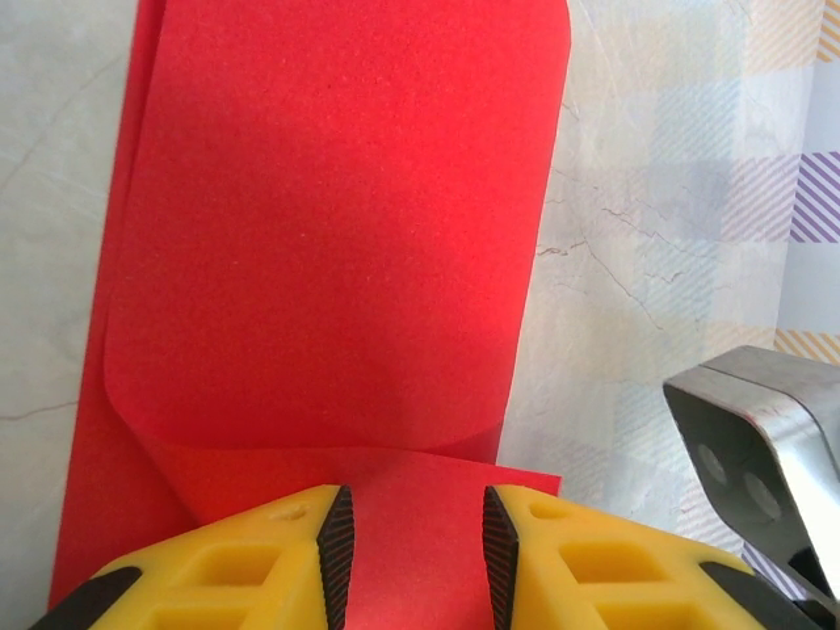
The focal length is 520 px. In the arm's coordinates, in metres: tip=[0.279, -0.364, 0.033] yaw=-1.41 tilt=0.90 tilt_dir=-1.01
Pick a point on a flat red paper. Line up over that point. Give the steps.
Flat red paper: at (328, 236)
Spot straight below the gripper: (366, 489)
Gap right in the picture ≈ -0.008 m
Gap up in the picture ≈ 0.050 m
Picture right, in the arm's axes = (cos(yaw), sin(yaw)) = (cos(-1.41), sin(-1.41)) = (0.160, -0.987)
Picture up, in the arm's axes = (-sin(yaw), cos(yaw)) = (0.987, 0.160)
Move = gap right · picture right + gap up · picture up = -0.008 · (0.160, -0.987) + 0.050 · (0.987, 0.160) = (0.048, 0.016) m
New position = tip + move = (0.279, -0.364) + (0.048, 0.016) = (0.327, -0.348) m
Distance to move = √(0.048² + 0.016²) = 0.051 m
Lined up already (within 0.02 m)? 0.051 ≥ 0.02, so no
